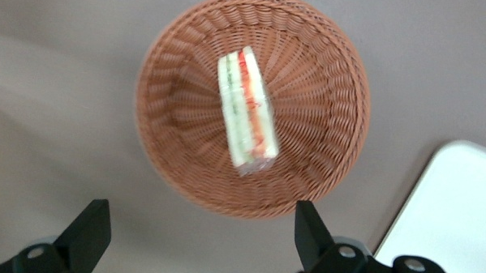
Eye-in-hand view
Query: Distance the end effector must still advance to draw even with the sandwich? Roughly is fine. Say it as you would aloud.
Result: Nineteen centimetres.
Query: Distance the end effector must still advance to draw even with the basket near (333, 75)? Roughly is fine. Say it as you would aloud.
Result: Twenty-five centimetres.
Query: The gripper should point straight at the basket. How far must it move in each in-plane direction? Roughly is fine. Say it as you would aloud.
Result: Right: fifteen centimetres and up: five centimetres.
